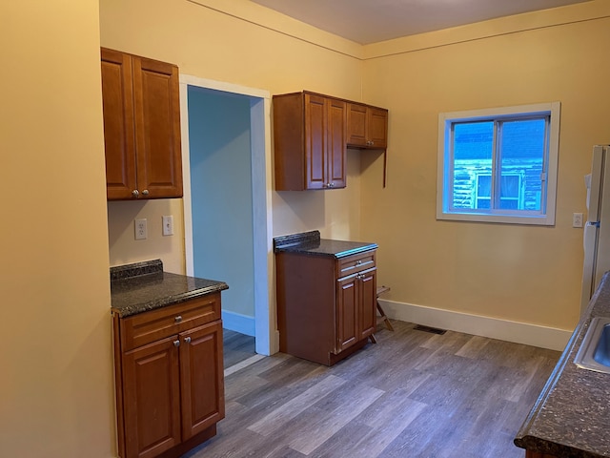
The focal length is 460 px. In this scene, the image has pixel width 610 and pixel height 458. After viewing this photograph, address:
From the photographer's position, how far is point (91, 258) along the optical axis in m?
2.05

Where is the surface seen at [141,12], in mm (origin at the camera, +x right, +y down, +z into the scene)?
(-969, -1280, 2709)

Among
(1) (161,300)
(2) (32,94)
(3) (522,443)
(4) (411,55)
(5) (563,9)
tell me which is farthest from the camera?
(4) (411,55)

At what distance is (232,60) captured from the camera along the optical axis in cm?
331

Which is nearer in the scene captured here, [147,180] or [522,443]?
[522,443]

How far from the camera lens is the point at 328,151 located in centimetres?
375

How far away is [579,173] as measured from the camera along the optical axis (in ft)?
11.9

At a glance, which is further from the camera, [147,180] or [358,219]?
[358,219]

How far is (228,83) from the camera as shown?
10.8 feet

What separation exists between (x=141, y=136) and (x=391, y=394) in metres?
2.28

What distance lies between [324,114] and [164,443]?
2.58 metres

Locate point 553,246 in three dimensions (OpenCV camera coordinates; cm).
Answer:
(206, 15, 379)

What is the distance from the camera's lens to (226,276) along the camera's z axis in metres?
4.43

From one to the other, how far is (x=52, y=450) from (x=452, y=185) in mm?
3744

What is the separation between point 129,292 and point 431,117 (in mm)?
3187

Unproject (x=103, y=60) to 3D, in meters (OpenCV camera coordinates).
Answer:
(-0.97, -0.81, 2.20)

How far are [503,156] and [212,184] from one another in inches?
107

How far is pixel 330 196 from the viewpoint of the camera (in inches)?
173

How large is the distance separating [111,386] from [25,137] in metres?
1.15

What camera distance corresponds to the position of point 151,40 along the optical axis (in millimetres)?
2770

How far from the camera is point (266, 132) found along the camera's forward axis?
3.59 meters

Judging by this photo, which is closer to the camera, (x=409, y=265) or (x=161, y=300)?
(x=161, y=300)

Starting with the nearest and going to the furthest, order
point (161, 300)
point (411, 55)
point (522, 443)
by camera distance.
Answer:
1. point (522, 443)
2. point (161, 300)
3. point (411, 55)
